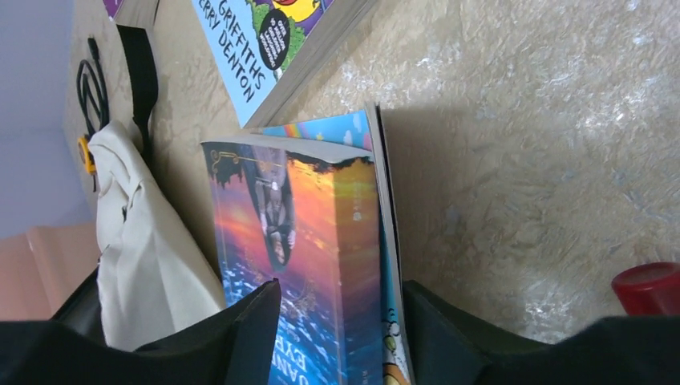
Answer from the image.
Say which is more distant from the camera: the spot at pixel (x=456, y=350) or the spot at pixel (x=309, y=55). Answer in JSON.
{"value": "spot at pixel (x=309, y=55)"}
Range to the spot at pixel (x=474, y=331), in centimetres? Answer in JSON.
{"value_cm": 8.1}
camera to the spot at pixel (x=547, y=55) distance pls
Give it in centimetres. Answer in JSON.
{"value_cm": 12.7}
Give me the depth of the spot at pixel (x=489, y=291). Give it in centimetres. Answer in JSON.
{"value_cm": 16.2}
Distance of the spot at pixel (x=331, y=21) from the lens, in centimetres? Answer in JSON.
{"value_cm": 17.2}
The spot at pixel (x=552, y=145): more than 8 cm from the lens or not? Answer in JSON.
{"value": true}
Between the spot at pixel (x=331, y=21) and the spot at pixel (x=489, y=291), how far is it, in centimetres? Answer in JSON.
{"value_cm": 15.1}
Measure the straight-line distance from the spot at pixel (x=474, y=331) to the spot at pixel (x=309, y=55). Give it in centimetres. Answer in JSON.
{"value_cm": 16.2}
